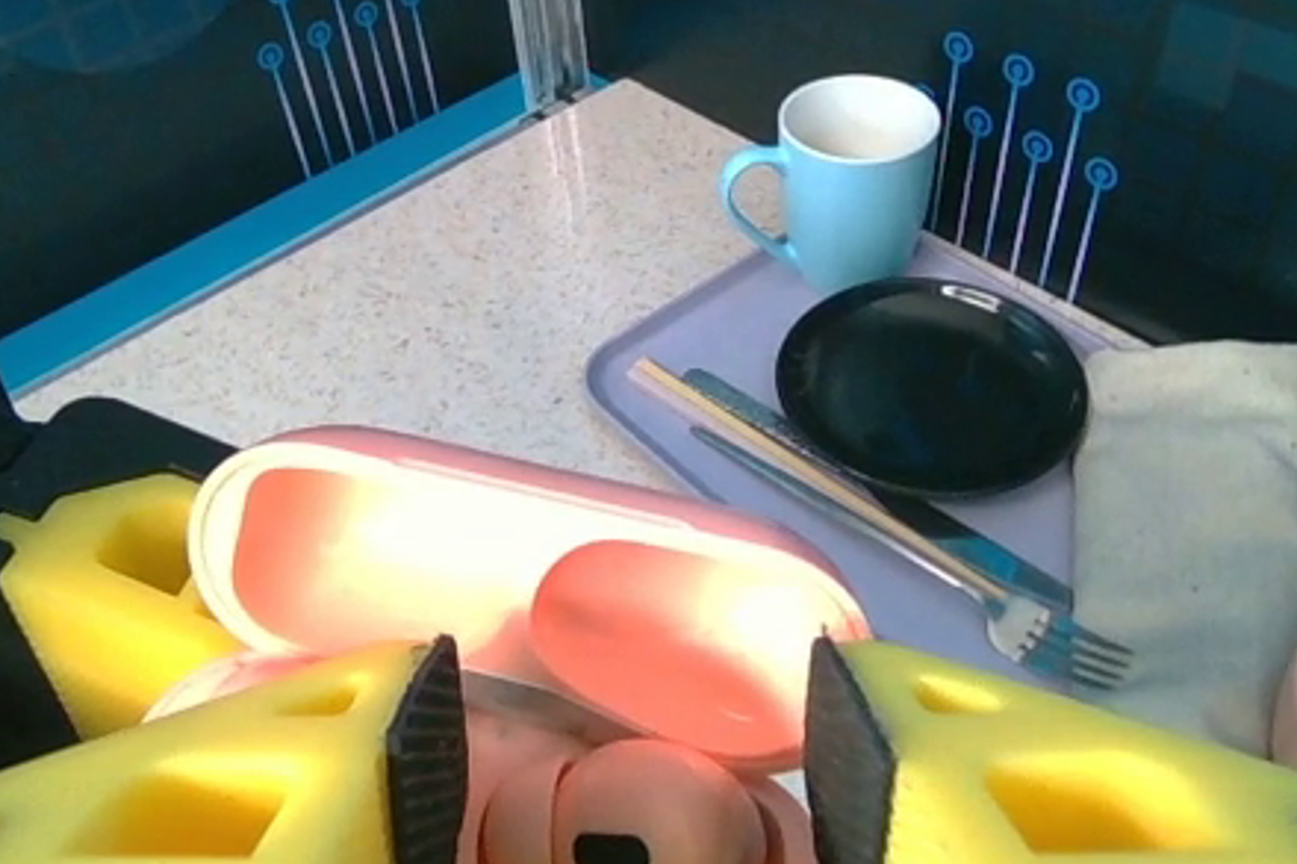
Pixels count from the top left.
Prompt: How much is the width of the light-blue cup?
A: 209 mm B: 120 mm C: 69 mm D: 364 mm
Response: B

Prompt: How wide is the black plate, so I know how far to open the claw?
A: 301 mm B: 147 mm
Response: B

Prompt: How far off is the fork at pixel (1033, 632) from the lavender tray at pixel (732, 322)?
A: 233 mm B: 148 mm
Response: A

